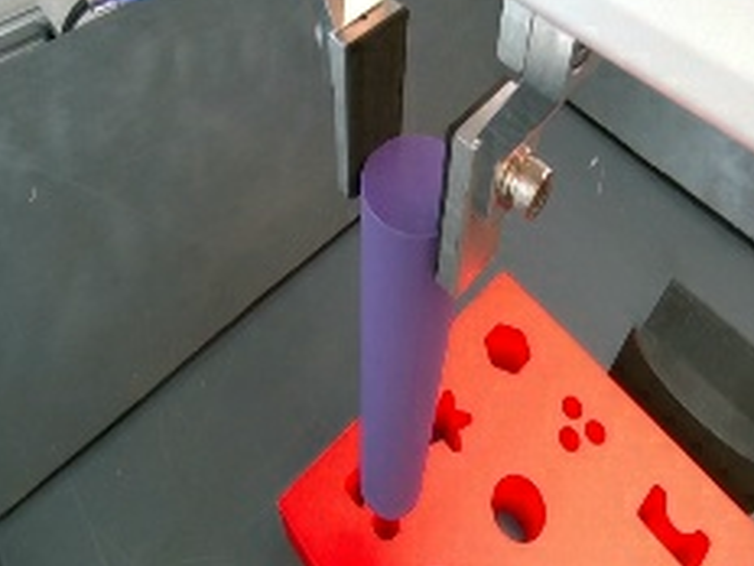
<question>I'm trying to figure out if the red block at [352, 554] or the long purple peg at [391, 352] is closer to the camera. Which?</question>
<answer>the long purple peg</answer>
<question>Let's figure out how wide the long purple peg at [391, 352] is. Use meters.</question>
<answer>0.031m</answer>
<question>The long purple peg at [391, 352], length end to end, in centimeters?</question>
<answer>15.9cm</answer>
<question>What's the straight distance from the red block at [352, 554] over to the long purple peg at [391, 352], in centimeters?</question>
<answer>16.9cm</answer>
